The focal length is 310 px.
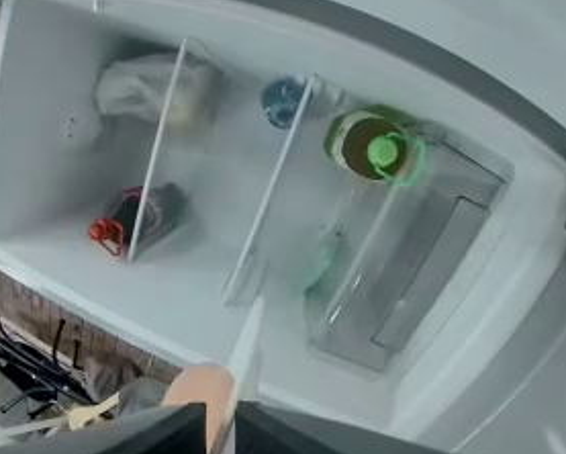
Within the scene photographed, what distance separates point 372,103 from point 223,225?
47.5cm

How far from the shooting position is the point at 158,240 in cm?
65.0

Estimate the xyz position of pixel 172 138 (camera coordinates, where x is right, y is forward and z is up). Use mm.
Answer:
(-270, 734, 229)

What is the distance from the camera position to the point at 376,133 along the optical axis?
1.370ft

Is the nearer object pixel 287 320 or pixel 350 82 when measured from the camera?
pixel 350 82

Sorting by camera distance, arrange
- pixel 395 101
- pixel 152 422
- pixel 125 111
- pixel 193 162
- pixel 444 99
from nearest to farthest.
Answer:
pixel 152 422, pixel 444 99, pixel 395 101, pixel 125 111, pixel 193 162

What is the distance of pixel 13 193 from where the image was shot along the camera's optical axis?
41.4 centimetres

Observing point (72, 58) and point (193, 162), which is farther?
point (193, 162)

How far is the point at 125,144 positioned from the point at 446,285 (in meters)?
0.741

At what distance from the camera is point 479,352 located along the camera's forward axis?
0.357m

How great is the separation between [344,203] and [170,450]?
69.3 cm

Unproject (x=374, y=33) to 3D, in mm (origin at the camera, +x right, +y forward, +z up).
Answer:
(74, 221, 147)

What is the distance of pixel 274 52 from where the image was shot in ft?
1.280

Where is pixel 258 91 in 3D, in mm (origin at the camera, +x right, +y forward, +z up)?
(-49, 697, 316)

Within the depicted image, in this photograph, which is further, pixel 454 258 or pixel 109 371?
pixel 109 371

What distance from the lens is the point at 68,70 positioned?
43.7cm

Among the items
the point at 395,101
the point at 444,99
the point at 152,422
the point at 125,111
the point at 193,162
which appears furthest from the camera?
the point at 193,162

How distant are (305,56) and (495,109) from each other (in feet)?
0.712

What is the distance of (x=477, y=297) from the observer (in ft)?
1.254

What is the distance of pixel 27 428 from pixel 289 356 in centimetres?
108.5

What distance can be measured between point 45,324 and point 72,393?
2.490 ft

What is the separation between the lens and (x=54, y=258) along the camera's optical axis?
443mm

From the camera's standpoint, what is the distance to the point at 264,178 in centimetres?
75.3
